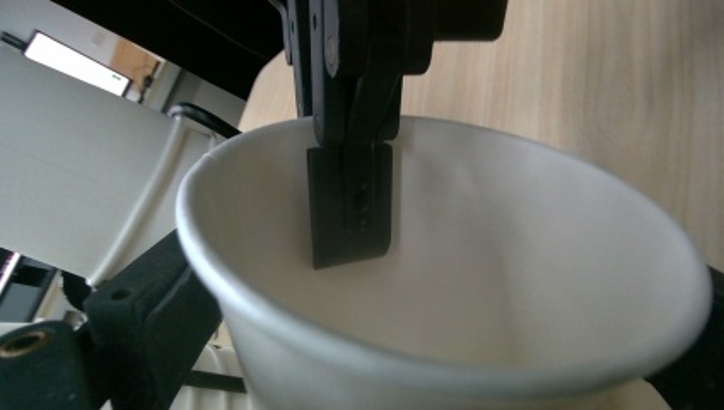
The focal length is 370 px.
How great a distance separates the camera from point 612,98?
163 mm

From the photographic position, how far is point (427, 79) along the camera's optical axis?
0.879ft

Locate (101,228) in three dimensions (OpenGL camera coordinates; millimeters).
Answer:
(-102, -9, -144)

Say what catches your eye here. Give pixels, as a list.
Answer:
- cup [478,282]

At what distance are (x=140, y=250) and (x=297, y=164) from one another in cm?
9.9

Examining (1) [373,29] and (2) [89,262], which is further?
(2) [89,262]

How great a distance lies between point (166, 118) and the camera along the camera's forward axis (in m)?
0.172

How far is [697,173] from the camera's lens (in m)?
0.131

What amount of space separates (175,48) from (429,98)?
4.371 feet

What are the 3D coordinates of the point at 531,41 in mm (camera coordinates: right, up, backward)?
(96, 92, -208)

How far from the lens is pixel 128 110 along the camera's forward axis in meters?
0.158

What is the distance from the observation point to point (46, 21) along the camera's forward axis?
8.639 feet

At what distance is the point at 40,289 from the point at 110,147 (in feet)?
6.116

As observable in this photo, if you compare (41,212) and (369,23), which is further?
(41,212)

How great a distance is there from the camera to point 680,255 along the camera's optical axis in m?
0.066

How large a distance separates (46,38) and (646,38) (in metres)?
2.029

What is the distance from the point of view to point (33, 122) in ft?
0.429
